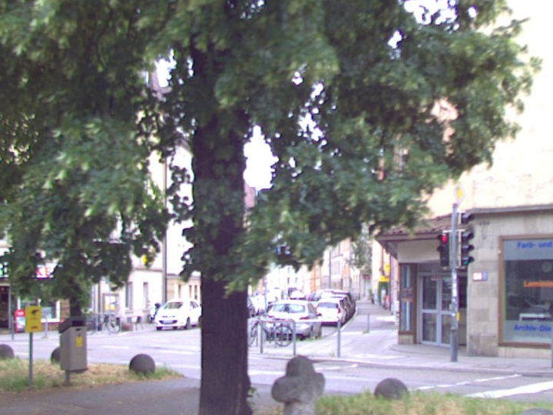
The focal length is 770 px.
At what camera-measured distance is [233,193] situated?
21.7 ft

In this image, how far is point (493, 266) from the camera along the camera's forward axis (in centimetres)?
1906

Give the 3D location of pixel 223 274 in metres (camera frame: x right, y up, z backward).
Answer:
(-0.46, -0.57, -6.64)

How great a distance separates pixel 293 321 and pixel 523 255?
12.1m

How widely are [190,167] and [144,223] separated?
60cm

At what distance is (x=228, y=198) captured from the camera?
6.58m

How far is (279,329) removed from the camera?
25378 millimetres

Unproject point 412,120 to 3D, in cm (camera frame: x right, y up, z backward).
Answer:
(125, 76, -725)

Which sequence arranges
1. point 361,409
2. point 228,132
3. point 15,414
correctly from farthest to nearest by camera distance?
1. point 15,414
2. point 361,409
3. point 228,132

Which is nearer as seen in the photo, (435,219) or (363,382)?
(435,219)

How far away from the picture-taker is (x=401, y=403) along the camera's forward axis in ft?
31.9

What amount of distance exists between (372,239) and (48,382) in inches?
337

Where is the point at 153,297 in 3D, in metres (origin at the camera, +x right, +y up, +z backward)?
(-7.67, -5.41, -47.63)

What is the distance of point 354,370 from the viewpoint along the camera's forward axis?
1806 centimetres

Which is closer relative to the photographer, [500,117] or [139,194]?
[139,194]

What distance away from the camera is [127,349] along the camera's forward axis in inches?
1019

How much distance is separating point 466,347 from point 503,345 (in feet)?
4.37

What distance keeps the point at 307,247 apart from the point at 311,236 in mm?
262

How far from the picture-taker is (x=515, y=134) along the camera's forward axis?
30.2ft

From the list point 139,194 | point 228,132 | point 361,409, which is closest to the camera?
point 139,194

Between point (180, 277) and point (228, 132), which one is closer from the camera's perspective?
point (180, 277)

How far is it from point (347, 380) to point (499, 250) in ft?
20.5

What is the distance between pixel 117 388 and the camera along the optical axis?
1248 centimetres
